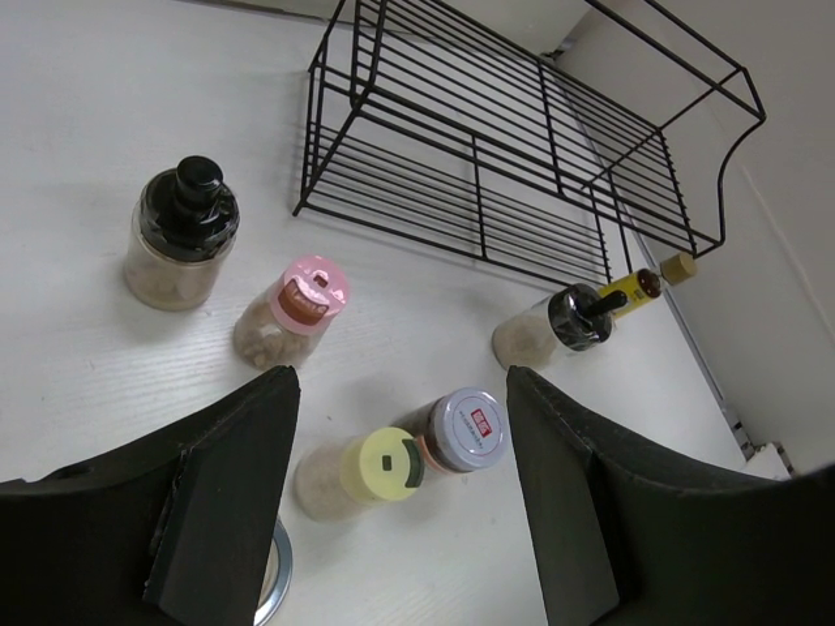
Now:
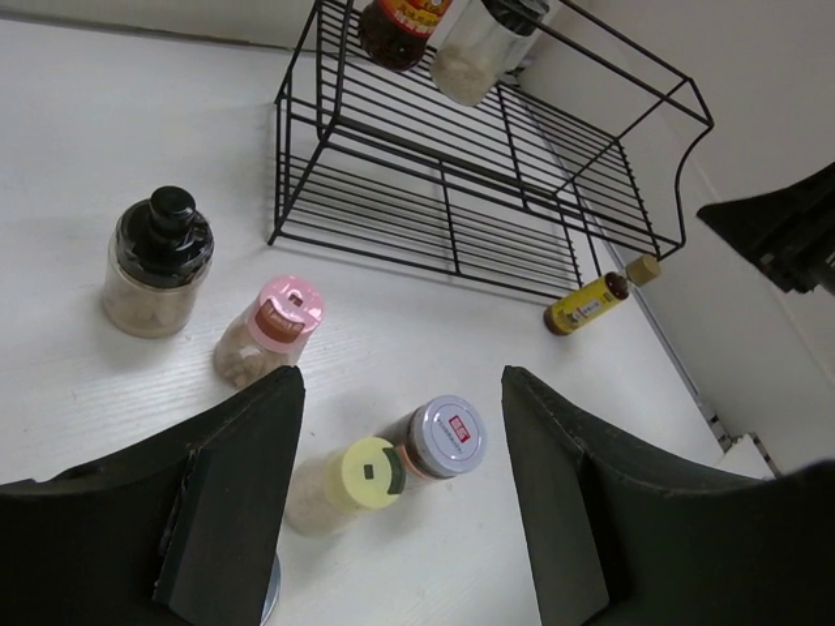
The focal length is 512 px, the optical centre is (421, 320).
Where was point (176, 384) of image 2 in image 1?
[195, 359]
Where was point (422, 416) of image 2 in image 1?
[443, 408]
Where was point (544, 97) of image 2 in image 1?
[586, 80]
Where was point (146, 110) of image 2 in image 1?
[176, 73]
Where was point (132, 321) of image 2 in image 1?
[153, 293]
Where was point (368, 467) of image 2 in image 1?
[386, 458]
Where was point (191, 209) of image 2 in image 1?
[218, 181]
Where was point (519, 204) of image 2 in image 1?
[553, 188]
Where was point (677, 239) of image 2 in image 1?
[716, 237]
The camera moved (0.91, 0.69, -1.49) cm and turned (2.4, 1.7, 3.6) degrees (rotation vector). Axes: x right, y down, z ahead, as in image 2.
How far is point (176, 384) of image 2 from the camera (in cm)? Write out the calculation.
Match in image 1: (195, 359)
Lens distortion: small
Corrected for the turn = (195, 359) rotated by (-2.4, -1.7, -3.6) degrees = (179, 396)
Parallax in y = 396 − 384 = 12 px
Pixels from centre = 396 − 320 = 76 px
Depth = (focal length × move down − pixels from centre × move ahead) ÷ parallax = (512 × 0.69 − 76 × (-1.49)) ÷ 12 = (353.28 − (-113.24)) ÷ 12 = 466.52 ÷ 12 = 38.9 cm
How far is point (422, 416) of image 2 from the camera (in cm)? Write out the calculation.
Match in image 1: (443, 408)
Lens distortion: small
Corrected for the turn = (443, 408) rotated by (-2.4, -1.7, -3.6) degrees = (434, 429)
Parallax in y = 429 − 416 = 13 px
Pixels from centre = 429 − 320 = 109 px
Depth = (focal length × move down − pixels from centre × move ahead) ÷ parallax = (512 × 0.69 − 109 × (-1.49)) ÷ 13 = (353.28 − (-162.41)) ÷ 13 = 515.69 ÷ 13 = 39.7 cm
